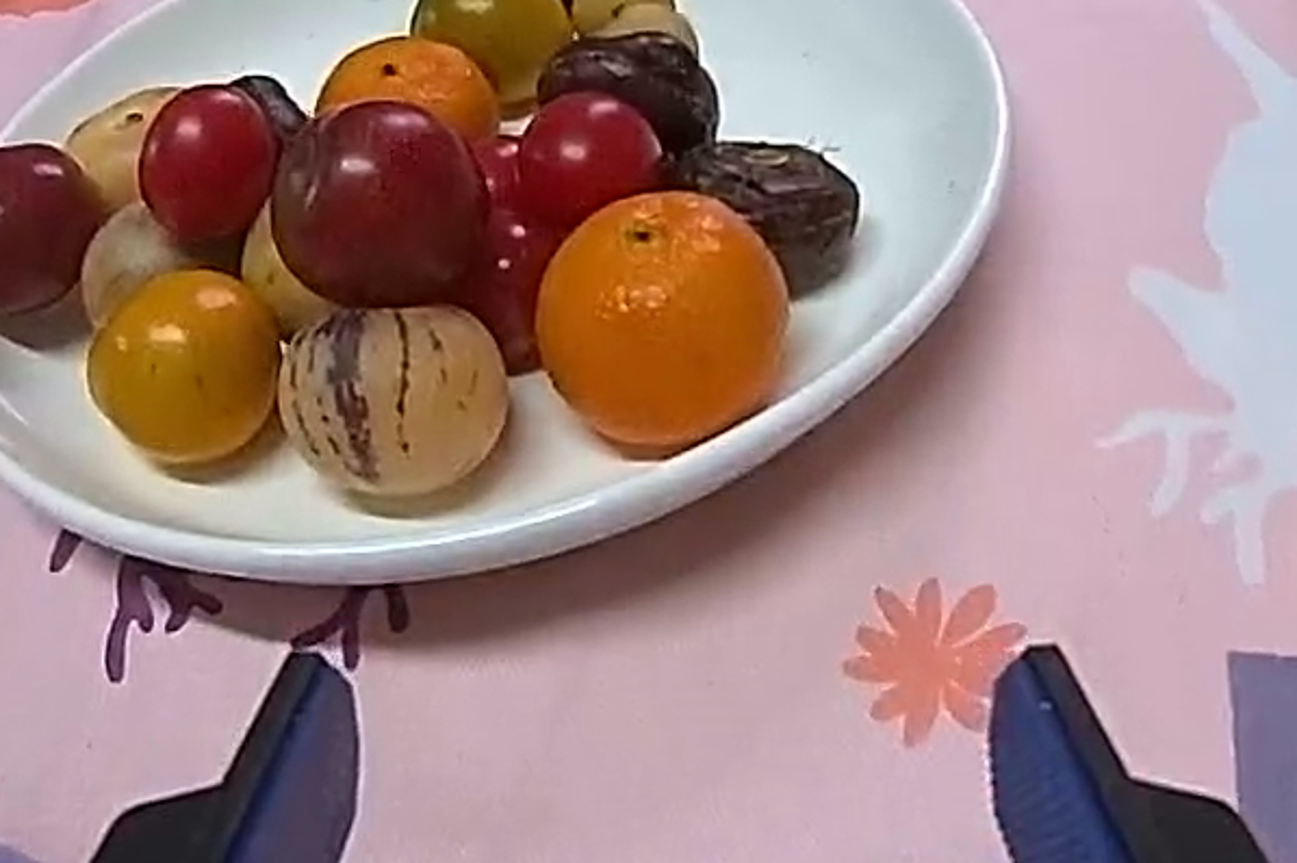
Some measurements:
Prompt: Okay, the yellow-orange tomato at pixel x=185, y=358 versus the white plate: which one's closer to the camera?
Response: yellow-orange tomato

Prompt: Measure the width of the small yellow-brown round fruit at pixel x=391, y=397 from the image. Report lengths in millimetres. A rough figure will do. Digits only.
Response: 41

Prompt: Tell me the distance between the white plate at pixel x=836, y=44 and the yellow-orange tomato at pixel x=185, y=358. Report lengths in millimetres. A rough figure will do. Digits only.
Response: 188

